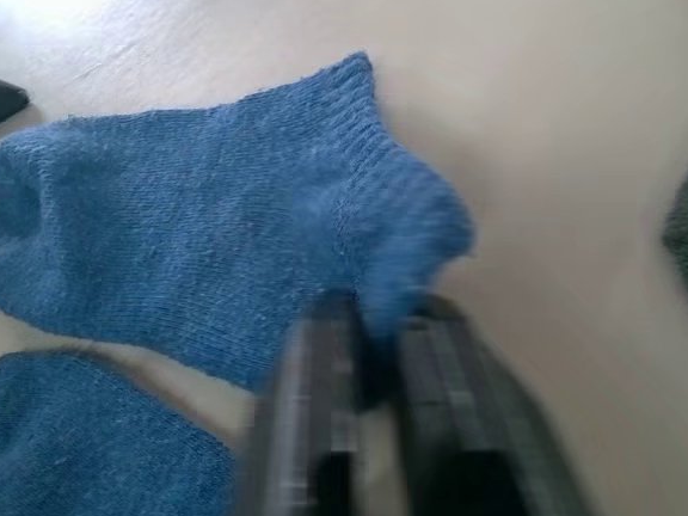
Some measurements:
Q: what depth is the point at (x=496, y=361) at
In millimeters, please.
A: ~70 millimeters.
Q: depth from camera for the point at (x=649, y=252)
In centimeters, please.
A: ~10.0 centimeters.
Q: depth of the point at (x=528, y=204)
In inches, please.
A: ~4.3 inches.
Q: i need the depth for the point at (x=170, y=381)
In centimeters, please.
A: ~11.0 centimeters.
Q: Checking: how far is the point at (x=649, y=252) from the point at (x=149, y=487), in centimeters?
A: ~11.8 centimeters.
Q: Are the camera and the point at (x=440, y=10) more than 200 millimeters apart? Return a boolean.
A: False
